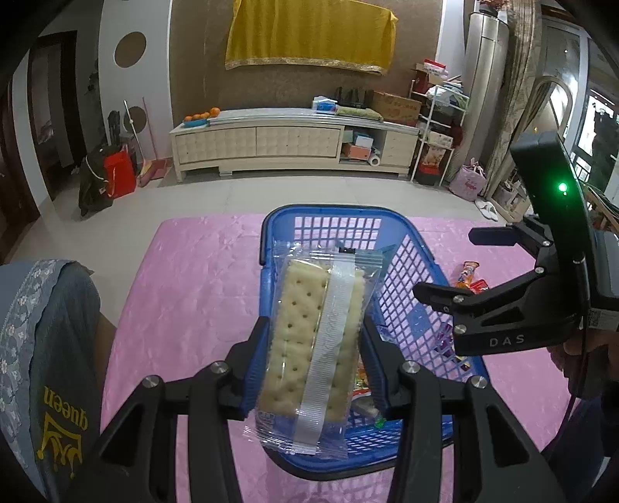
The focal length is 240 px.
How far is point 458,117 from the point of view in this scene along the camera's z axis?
130.4 cm

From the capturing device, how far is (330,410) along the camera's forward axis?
0.304ft

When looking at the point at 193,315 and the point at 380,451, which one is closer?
the point at 380,451

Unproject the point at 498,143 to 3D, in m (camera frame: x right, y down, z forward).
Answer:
(1.569, -0.990, 1.359)

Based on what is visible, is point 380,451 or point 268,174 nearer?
point 380,451

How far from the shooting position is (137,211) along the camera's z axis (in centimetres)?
115.1

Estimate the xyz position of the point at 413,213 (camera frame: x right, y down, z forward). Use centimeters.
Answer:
(62.3, -29.1, 136.3)

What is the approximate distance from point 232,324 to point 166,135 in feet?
6.106

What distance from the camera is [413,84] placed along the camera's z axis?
1389 mm

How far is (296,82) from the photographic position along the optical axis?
1.358 meters

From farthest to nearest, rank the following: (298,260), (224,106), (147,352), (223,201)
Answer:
1. (224,106)
2. (223,201)
3. (147,352)
4. (298,260)

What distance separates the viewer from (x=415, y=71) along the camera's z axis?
4.309 ft

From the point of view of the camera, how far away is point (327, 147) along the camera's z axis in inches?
57.25

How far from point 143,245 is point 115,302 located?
35.0 cm

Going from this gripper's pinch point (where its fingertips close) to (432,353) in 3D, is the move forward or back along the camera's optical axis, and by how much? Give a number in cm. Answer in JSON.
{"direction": "forward", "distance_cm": 8.0}

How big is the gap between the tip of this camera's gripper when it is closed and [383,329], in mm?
200

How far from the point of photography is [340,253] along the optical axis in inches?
5.08

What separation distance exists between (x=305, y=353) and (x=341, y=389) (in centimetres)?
2.4

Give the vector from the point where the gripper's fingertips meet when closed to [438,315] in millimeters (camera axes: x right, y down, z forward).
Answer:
(124, 20, 76)

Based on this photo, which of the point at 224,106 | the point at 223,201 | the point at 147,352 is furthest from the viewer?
the point at 224,106

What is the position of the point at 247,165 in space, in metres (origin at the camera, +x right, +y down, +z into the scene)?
(-0.437, -0.629, 1.442)

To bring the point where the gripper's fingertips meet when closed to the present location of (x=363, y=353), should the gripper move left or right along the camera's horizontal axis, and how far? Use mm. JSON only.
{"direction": "right", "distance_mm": 23}

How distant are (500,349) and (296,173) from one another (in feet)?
5.269

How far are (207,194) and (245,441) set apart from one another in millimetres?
1380

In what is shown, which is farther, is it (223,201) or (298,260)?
(223,201)

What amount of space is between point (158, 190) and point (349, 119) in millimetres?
1361

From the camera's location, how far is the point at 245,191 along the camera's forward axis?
4.372 feet
